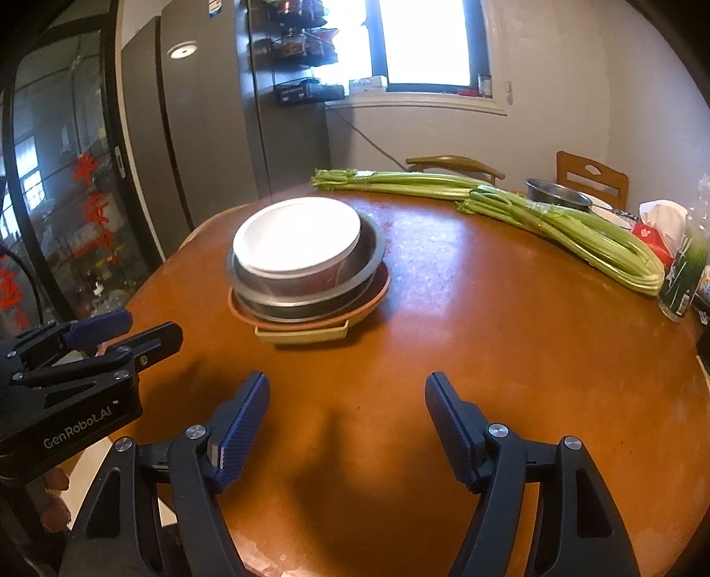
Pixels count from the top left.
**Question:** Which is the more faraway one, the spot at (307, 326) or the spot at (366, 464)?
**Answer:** The spot at (307, 326) is the more distant one.

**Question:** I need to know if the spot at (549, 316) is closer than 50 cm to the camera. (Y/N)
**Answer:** Y

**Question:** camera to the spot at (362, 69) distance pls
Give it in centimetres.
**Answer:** I'd estimate 107.2 cm.

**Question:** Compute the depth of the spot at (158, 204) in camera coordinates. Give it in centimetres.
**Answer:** 114.2 cm, roughly.

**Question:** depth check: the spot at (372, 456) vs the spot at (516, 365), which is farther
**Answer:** The spot at (516, 365) is the farther one.

